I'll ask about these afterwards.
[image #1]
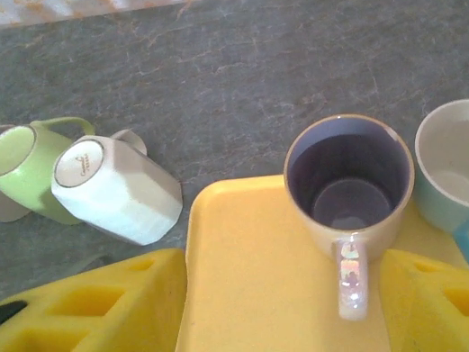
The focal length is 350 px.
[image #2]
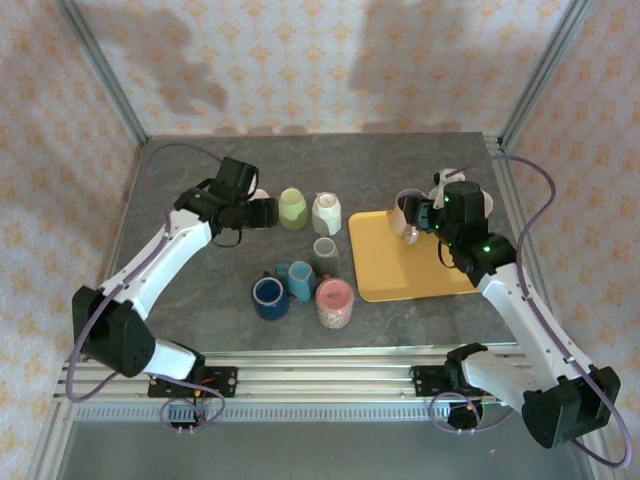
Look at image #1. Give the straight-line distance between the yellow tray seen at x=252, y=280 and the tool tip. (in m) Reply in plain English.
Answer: Distance from the fingertips to the yellow tray seen at x=252, y=280: 0.252 meters.
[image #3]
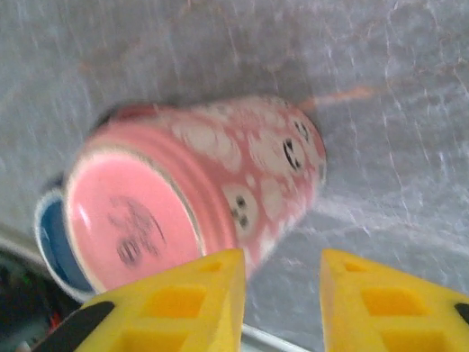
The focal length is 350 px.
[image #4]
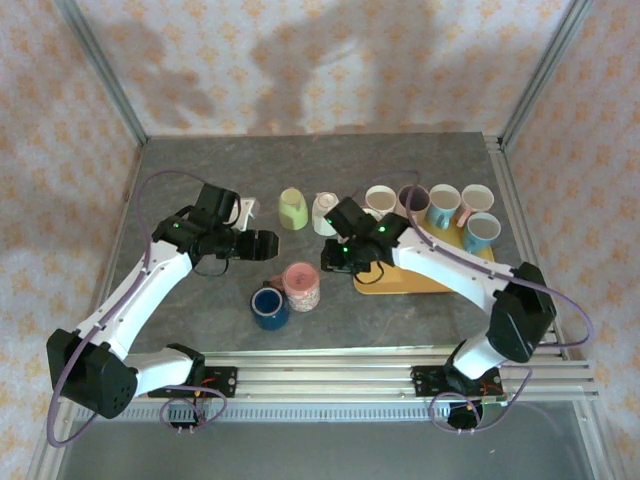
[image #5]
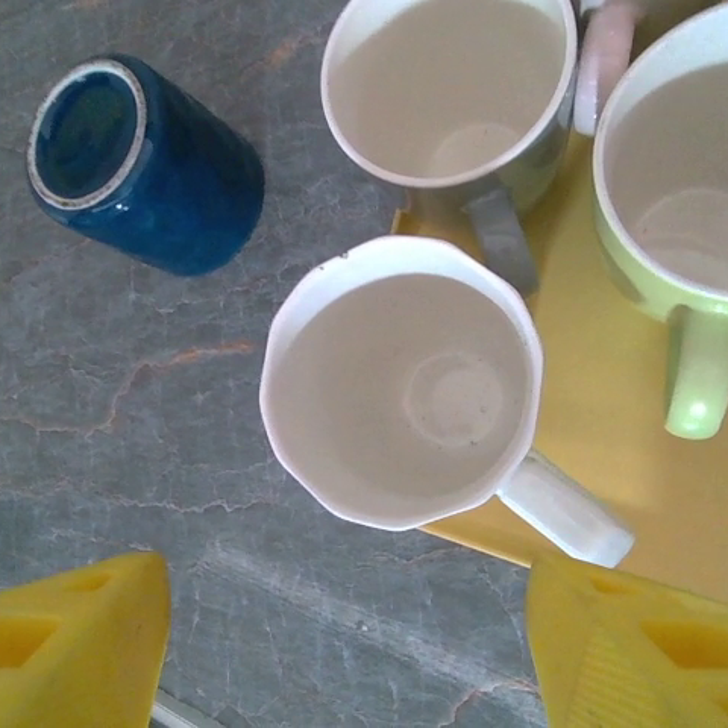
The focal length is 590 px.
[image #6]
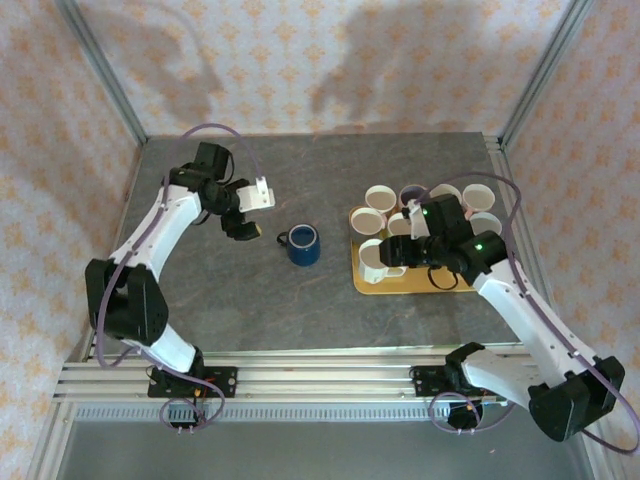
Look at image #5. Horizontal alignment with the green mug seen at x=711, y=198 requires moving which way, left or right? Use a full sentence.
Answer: Relative to the gripper, the green mug seen at x=711, y=198 is on the right.
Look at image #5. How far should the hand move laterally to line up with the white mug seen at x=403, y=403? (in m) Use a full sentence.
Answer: Measured sideways from the fingers, the position of the white mug seen at x=403, y=403 is 0.024 meters to the right.
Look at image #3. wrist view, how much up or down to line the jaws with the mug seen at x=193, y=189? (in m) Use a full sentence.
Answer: The end-effector-frame vertical offset from the gripper line to the mug seen at x=193, y=189 comes out to 0.003 meters up.
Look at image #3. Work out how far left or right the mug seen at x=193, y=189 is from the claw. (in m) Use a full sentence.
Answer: Centering the tool tip on the mug seen at x=193, y=189 calls for a sideways translation of 0.031 meters to the left.
